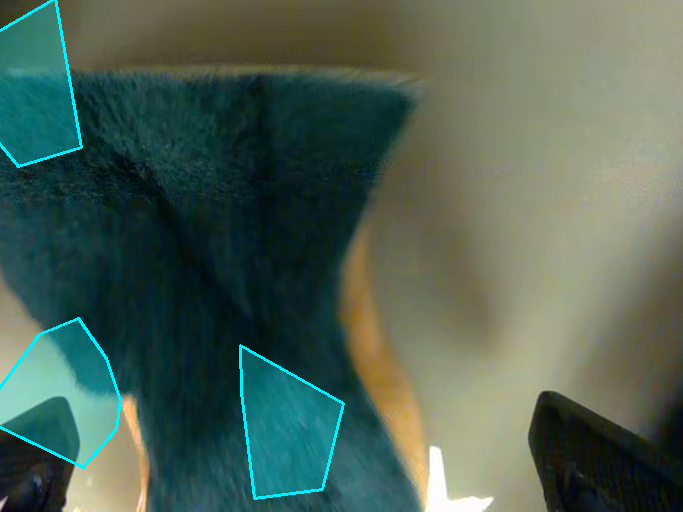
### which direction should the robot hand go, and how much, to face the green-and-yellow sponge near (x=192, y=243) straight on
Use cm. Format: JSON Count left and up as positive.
{"left_cm": 2, "up_cm": 3}

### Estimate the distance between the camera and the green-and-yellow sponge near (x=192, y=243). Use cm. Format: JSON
{"result_cm": 10}

